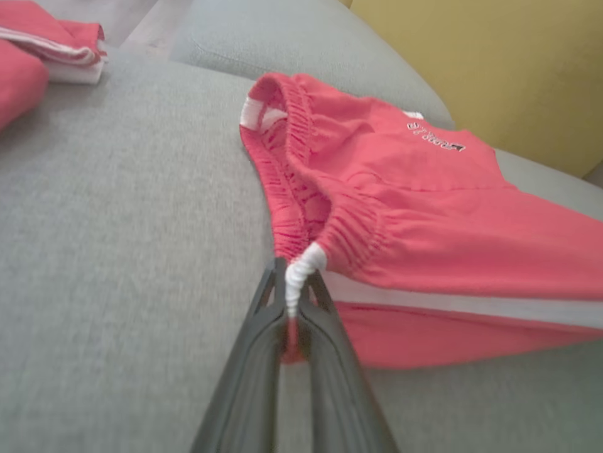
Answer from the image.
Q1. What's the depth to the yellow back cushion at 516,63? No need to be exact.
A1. I'd say 584 mm.

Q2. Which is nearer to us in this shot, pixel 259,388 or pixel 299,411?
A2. Pixel 259,388, by the look of it.

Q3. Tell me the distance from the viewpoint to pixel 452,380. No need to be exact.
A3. I'd estimate 142 mm.

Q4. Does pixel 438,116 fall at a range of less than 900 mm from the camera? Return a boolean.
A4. True

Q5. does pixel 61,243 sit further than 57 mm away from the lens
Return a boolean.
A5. True

